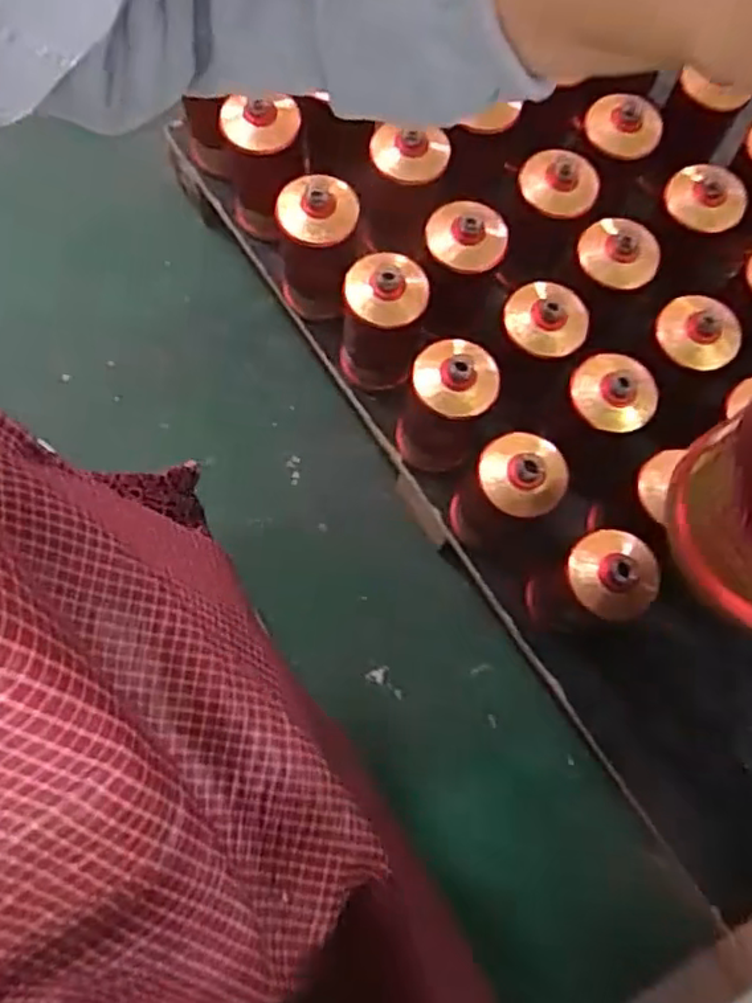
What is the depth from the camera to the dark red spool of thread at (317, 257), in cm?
87.9
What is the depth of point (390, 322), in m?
0.812
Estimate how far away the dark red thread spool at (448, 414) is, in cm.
82.8
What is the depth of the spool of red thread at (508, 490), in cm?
80.1
